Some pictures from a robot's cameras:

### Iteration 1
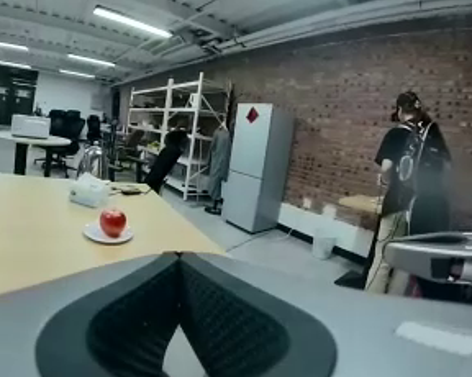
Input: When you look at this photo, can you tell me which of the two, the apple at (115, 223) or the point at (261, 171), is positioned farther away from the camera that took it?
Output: point at (261, 171)

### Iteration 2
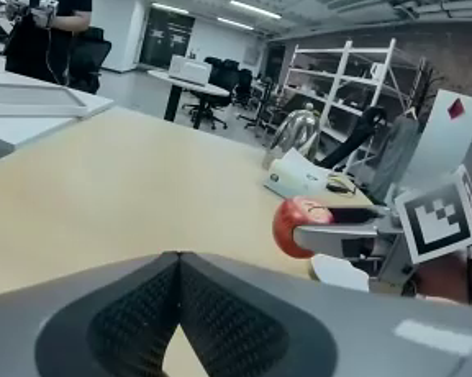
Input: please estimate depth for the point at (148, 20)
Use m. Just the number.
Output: 4.17
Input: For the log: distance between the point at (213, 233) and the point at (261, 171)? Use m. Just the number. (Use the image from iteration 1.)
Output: 0.87
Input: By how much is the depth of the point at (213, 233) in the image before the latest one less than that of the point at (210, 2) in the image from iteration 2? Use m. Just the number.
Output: 1.38
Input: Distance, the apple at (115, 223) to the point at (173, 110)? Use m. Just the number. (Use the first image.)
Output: 3.73
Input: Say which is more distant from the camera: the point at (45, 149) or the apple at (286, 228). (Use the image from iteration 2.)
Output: point at (45, 149)
